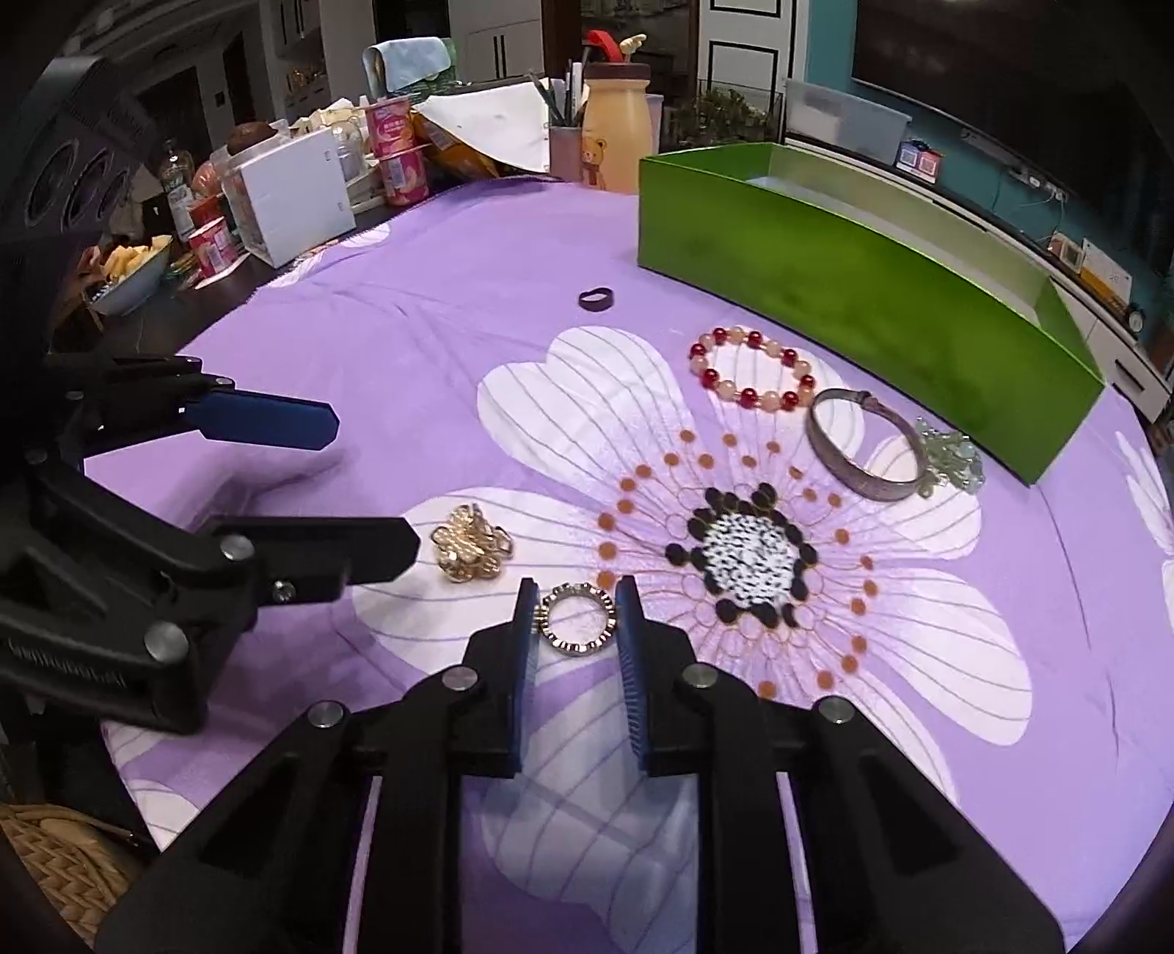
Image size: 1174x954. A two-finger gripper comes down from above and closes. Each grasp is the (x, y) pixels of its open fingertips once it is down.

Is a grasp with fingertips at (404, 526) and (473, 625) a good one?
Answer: No

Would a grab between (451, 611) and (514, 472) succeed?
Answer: No

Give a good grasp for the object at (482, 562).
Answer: [[433, 520], [511, 580]]

